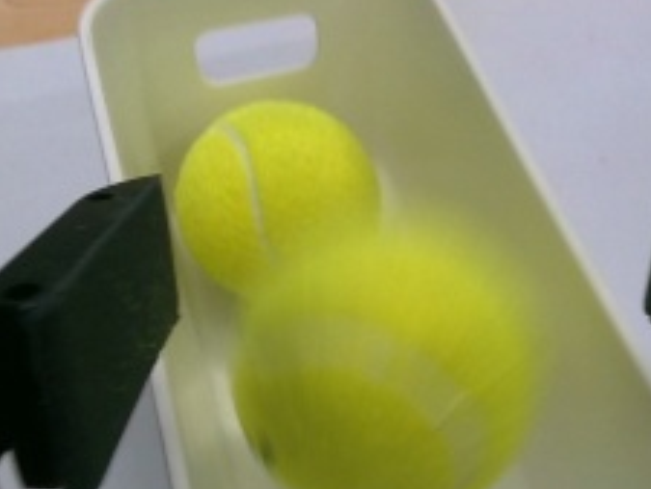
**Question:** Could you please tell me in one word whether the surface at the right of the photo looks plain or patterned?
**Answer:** Plain

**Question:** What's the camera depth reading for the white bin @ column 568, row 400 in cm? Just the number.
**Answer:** 14.9

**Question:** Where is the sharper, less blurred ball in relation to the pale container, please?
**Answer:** The sharper ball is inside the pale container, near the end with the handle slot.

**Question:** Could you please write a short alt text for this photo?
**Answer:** Two yellow tennis balls, the nearer one blurred, with a pale plastic container and a dark gripper finger at the left.

